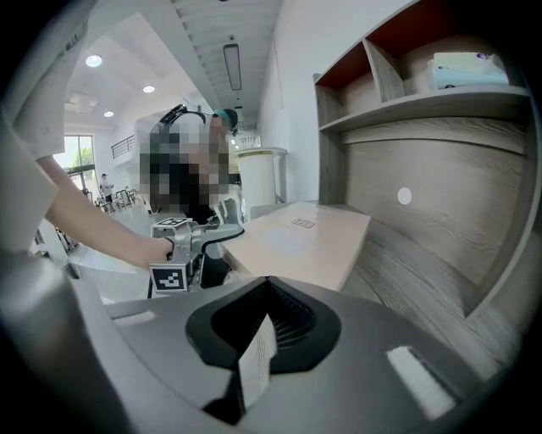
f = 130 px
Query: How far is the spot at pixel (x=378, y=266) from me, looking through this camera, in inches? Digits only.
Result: 8.7
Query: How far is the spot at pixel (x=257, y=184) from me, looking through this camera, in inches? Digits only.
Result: 42.6
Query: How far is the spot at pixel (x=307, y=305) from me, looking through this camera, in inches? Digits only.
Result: 2.5
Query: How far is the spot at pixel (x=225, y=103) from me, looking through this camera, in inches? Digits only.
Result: 112.2
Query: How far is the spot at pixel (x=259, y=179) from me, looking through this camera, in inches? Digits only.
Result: 41.9
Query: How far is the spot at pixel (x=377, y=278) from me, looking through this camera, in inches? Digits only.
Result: 7.8
